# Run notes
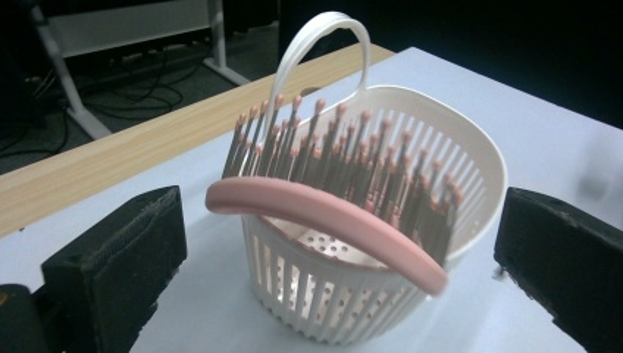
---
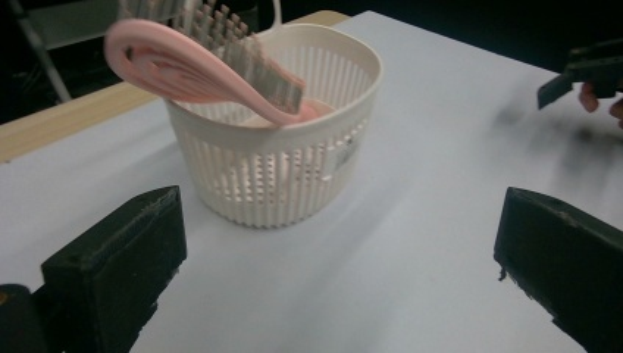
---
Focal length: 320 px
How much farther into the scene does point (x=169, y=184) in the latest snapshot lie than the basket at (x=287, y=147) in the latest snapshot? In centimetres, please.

9.3 cm

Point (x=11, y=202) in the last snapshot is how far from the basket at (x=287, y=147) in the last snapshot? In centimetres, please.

24.0 cm

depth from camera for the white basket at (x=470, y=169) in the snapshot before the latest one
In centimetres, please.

20.8 cm

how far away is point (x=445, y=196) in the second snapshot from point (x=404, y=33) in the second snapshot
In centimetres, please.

38.5 cm

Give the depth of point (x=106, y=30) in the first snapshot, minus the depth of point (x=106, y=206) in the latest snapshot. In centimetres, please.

106.4 cm

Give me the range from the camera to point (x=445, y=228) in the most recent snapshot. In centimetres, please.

26.7 cm

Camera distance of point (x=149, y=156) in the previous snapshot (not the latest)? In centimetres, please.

32.4 cm

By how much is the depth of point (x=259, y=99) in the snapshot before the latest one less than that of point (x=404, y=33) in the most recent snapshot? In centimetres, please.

13.6 cm

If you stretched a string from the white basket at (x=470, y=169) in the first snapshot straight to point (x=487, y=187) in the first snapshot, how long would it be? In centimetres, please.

2.3 cm

